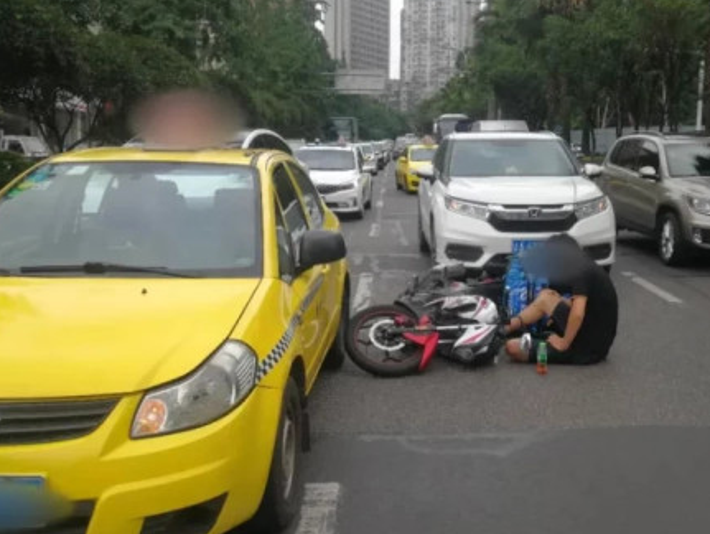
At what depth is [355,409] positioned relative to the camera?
5848 mm

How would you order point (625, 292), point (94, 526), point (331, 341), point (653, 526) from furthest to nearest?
point (625, 292) > point (331, 341) > point (653, 526) > point (94, 526)

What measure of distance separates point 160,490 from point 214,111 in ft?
105

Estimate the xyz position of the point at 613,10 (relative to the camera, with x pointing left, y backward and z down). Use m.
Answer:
(-7.30, -27.06, -7.24)

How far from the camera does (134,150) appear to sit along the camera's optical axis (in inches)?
213

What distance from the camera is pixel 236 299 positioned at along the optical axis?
403 centimetres

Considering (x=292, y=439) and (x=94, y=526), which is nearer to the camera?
(x=94, y=526)

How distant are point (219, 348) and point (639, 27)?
24622 millimetres

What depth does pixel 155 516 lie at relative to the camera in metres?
3.29

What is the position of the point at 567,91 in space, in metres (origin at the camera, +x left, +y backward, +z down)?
(-8.13, -36.78, -6.71)

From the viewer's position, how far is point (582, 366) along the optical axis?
6826mm

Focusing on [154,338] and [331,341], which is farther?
[331,341]

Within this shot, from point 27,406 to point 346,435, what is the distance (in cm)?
238

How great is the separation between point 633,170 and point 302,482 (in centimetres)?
1050

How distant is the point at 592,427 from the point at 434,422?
893 millimetres

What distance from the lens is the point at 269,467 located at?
3701 mm

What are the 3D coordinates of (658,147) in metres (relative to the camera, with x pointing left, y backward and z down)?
(-4.13, -13.06, -1.63)

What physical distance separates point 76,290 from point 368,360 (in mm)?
2823

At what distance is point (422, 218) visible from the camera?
40.7 feet

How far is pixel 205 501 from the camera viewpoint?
133 inches

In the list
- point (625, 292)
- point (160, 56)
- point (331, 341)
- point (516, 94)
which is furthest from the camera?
point (516, 94)

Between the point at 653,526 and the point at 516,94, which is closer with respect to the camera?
the point at 653,526

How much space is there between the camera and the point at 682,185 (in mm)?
11933
